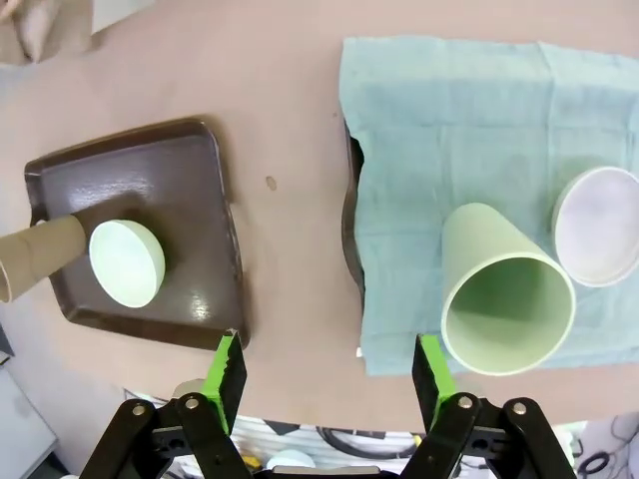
dist pixel 505,358 to pixel 524,218?
A) 9.4 inches
B) 6.5 inches
B
If I'm looking through this camera, how far away is pixel 496,290?
A) 11.1 inches
B) 18.5 inches
C) 6.7 inches
D) 4.0 inches
A
Pixel 385,251 closer than pixel 505,358?
A) No
B) Yes
A
which is nearer, pixel 524,218 or pixel 149,160
A) pixel 149,160
B) pixel 524,218
B
